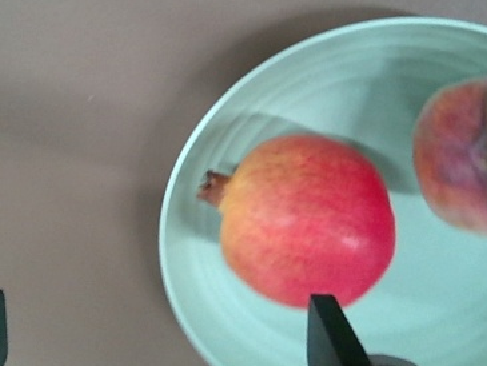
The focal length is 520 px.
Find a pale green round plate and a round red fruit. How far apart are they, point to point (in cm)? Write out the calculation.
Pale green round plate: pixel (299, 82), depth ~ 25.0 cm
Round red fruit: pixel (310, 219), depth ~ 20.6 cm
Difference across the image ~ 5.8 cm
Depth difference = 25.0 - 20.6 = 4.4 cm
Straight-line distance = sqrt(difference across the image**2 + depth difference**2) = sqrt(5.8**2 + 4.4**2) = 7.3 cm
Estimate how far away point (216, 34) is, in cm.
25.5
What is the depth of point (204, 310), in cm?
28.3
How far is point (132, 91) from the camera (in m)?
0.267
